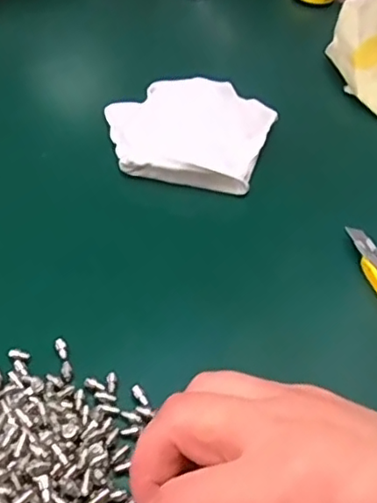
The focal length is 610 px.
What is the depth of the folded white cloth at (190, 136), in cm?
42.0
